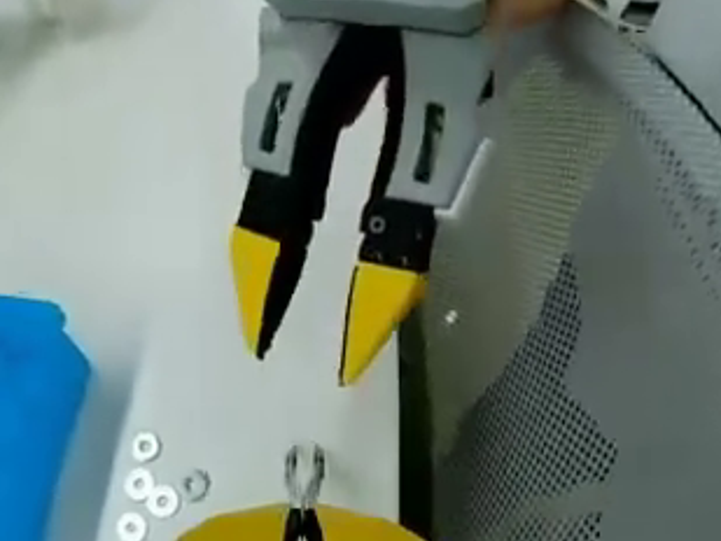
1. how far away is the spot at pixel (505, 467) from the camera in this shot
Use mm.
About 233 millimeters.
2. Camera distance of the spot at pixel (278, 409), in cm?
About 24.1 centimeters.
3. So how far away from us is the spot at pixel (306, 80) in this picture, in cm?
About 16.5 centimeters.
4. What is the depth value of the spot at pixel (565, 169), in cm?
About 23.3 centimeters.
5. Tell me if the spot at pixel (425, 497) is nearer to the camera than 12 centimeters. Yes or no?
No.
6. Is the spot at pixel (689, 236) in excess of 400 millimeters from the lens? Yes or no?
No.
